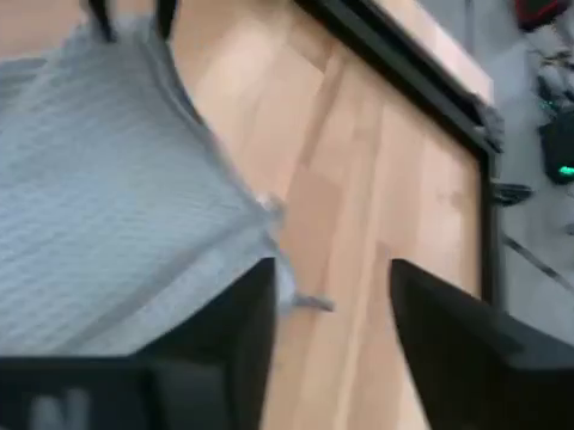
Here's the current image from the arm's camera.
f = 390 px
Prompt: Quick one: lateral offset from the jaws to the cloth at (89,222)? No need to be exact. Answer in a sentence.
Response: The lateral offset of the cloth from the gripper fingertips is 11cm to the left.

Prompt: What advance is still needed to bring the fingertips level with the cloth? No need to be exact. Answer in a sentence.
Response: In the pointing direction, the distance still to close between the jaws and the cloth is 9cm.

